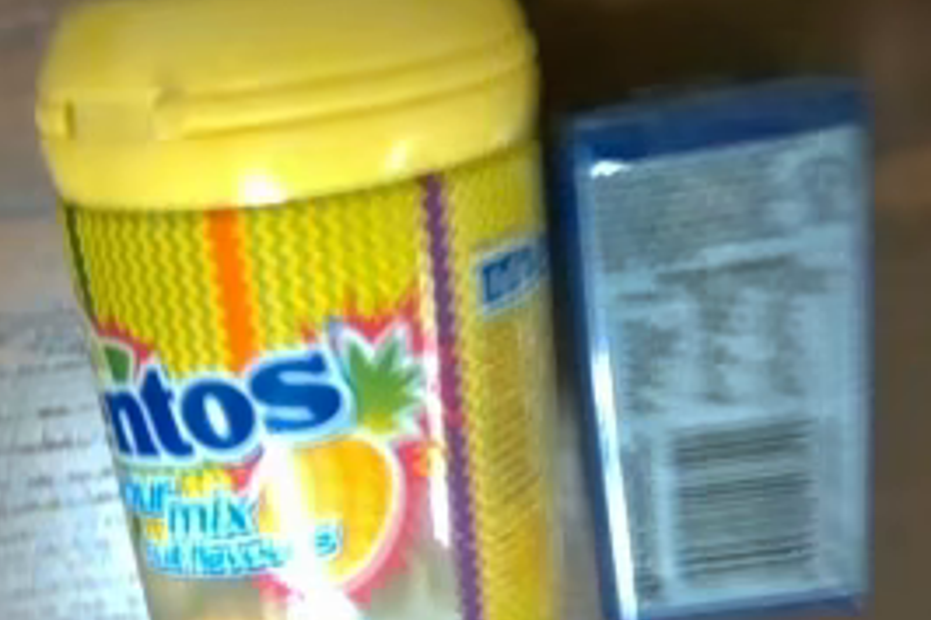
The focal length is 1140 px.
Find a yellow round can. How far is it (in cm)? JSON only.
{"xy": [281, 113], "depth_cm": 11.0}
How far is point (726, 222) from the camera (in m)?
0.14
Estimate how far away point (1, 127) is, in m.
0.17
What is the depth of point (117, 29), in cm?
11.3
